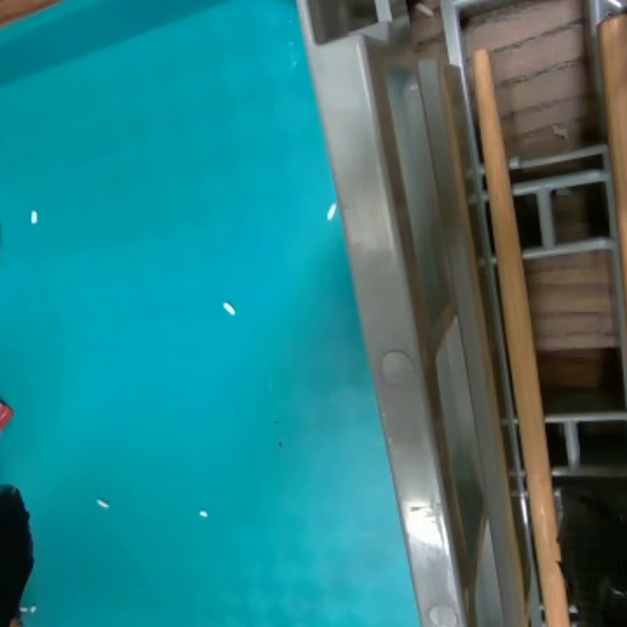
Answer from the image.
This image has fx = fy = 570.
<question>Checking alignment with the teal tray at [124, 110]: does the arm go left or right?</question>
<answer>To grasp the teal tray at [124, 110], the jaws have to slide left.</answer>
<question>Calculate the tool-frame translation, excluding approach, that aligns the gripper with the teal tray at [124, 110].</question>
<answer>Aligning the claw with the teal tray at [124, 110] in the end effector's frame takes 6.7 centimetres to the left and 5.2 centimetres up.</answer>
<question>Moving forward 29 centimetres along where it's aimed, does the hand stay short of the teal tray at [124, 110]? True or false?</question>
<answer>false</answer>
